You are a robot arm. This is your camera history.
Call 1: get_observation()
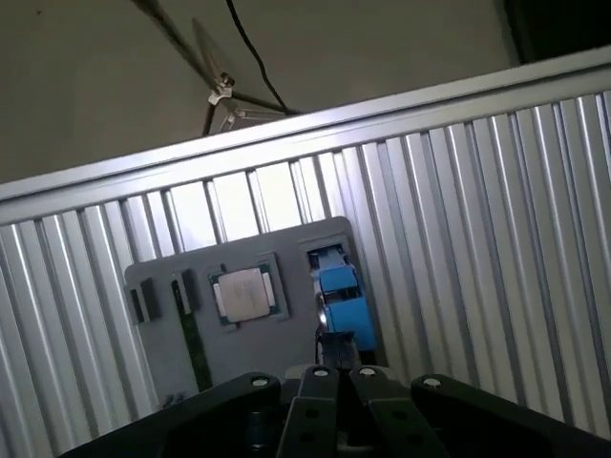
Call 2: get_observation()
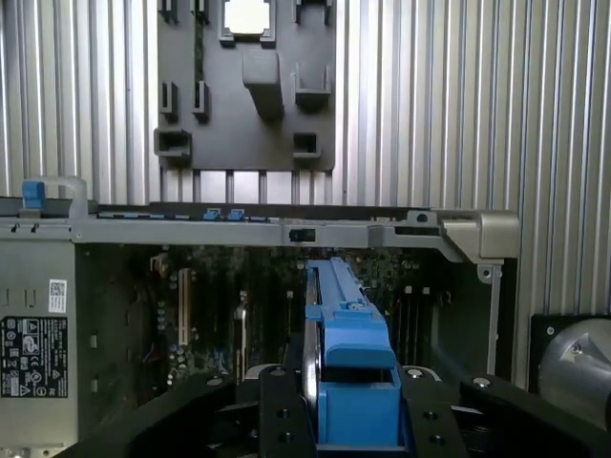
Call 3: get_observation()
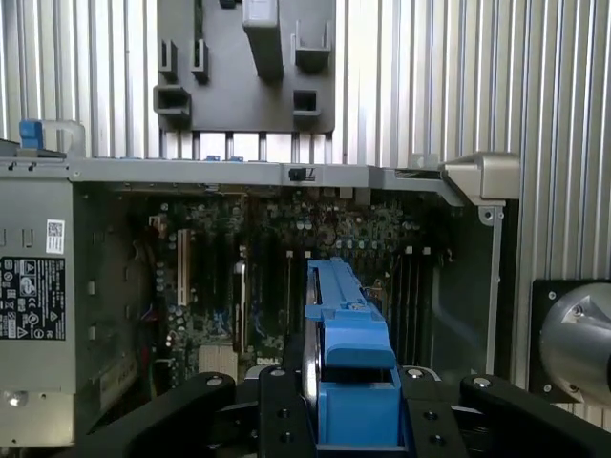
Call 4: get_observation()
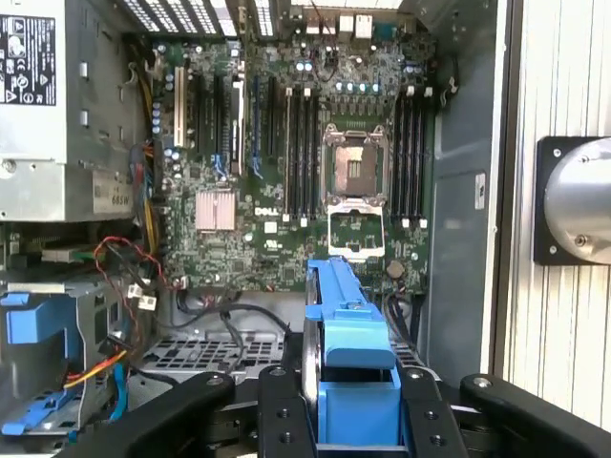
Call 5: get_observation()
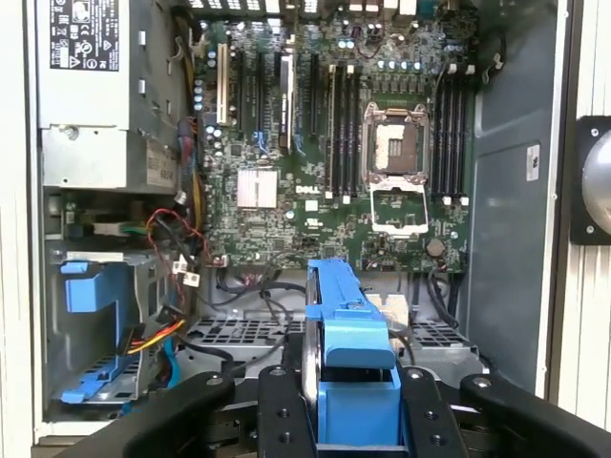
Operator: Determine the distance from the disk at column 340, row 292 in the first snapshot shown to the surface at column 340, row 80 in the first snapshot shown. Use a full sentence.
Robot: The actual distance between the disk at column 340, row 292 in the first snapshot shown and the surface at column 340, row 80 in the first snapshot shown is close to 103.8 cm.
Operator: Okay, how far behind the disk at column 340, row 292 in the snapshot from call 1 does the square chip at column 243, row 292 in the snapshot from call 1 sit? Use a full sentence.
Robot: The square chip at column 243, row 292 in the snapshot from call 1 sits deeper in the scene than the disk at column 340, row 292 in the snapshot from call 1, by 13.5 cm.
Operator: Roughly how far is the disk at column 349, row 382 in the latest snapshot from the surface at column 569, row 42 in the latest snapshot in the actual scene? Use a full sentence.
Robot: The real-world distance between the disk at column 349, row 382 in the latest snapshot and the surface at column 569, row 42 in the latest snapshot is approximately 32.8 cm.
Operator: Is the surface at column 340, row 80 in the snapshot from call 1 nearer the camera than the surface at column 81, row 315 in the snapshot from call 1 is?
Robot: No
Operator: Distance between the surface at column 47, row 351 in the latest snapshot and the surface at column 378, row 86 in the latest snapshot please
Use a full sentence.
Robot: From the surface at column 47, row 351 in the latest snapshot to the surface at column 378, row 86 in the latest snapshot it is 40.8 cm.
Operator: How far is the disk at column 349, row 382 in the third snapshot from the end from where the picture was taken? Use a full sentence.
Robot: The distance from the camera to the disk at column 349, row 382 in the third snapshot from the end comes out to 9.7 cm.
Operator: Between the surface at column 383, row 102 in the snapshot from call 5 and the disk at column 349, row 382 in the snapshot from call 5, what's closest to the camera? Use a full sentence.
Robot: The nearer to the camera, of the surface at column 383, row 102 in the snapshot from call 5 and the disk at column 349, row 382 in the snapshot from call 5, is the disk at column 349, row 382 in the snapshot from call 5.
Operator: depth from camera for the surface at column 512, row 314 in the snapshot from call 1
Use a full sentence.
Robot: Seen from the camera, the surface at column 512, row 314 in the snapshot from call 1 lies at a depth of 34.2 cm.
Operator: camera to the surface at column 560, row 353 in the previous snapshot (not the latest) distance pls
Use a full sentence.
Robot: The scene depth at the surface at column 560, row 353 in the previous snapshot (not the latest) is 47.8 cm.
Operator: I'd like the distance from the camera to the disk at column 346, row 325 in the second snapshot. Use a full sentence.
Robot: Measured from the camera, the disk at column 346, row 325 in the second snapshot is 10.5 cm away.
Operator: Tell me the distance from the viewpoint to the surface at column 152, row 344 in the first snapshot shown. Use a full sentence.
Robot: The surface at column 152, row 344 in the first snapshot shown lies at roughly 33.6 cm from the camera.
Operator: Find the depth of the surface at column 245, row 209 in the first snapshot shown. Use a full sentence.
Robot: The surface at column 245, row 209 in the first snapshot shown appears at a camera distance of 33.6 cm.
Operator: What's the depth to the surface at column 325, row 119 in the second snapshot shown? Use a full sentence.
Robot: The depth of the surface at column 325, row 119 in the second snapshot shown is 44.2 cm.
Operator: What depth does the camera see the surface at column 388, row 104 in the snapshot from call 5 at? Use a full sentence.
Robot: The range from the camera to the surface at column 388, row 104 in the snapshot from call 5 is 42.7 cm.
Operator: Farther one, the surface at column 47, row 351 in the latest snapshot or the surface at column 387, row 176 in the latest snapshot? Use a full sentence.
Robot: As for the surface at column 47, row 351 in the latest snapshot and the surface at column 387, row 176 in the latest snapshot, the farther away is the surface at column 387, row 176 in the latest snapshot.
